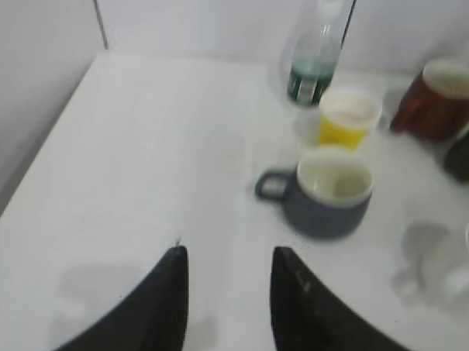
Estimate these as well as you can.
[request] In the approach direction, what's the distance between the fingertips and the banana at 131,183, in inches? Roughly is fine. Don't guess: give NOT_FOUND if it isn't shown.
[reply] NOT_FOUND
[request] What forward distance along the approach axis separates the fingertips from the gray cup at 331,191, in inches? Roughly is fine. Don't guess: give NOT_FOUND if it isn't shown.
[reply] about 12 inches
